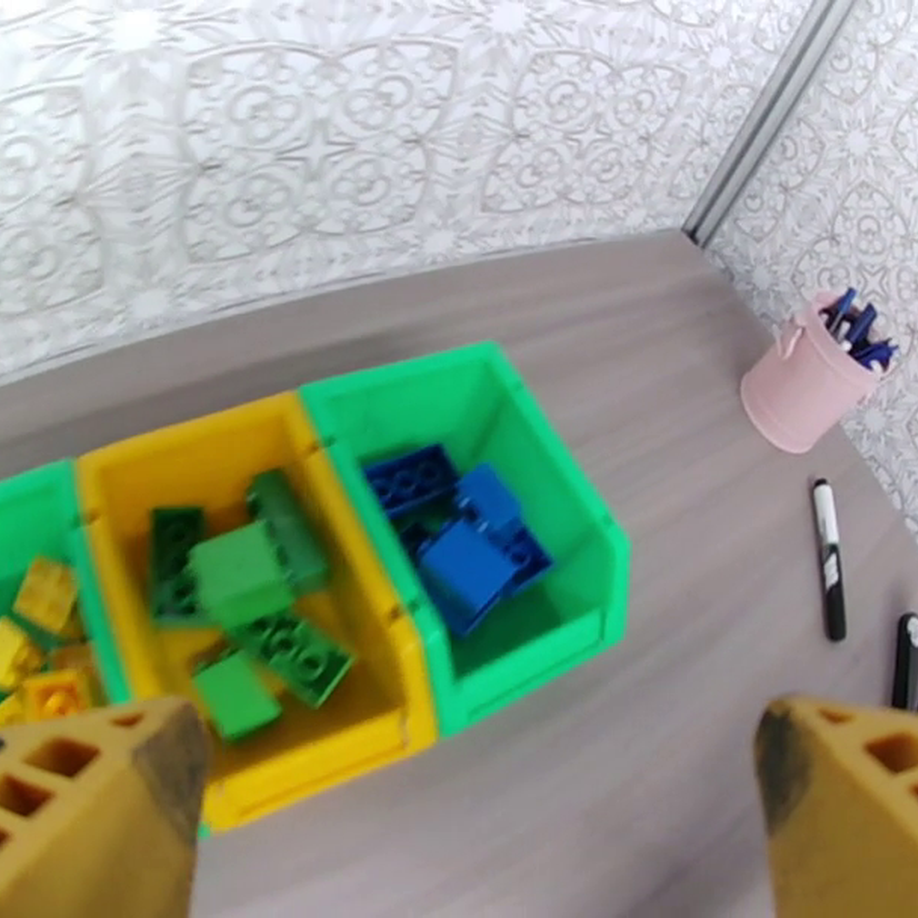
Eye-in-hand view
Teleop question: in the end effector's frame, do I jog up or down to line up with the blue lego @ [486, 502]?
Down.
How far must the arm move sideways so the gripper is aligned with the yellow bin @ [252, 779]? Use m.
Left: 0.095m.
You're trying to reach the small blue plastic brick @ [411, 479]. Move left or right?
Left.
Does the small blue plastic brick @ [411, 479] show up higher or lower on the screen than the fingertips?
Higher.
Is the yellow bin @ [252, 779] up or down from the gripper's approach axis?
Down.
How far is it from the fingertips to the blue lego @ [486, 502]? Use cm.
Roughly 22.5cm.
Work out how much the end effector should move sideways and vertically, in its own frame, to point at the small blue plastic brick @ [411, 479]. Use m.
Left: 0.033m, then down: 0.102m.
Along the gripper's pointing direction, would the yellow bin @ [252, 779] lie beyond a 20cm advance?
No.
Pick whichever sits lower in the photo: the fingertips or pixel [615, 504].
The fingertips.
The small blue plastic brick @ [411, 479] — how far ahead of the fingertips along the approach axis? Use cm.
Roughly 25.3cm.
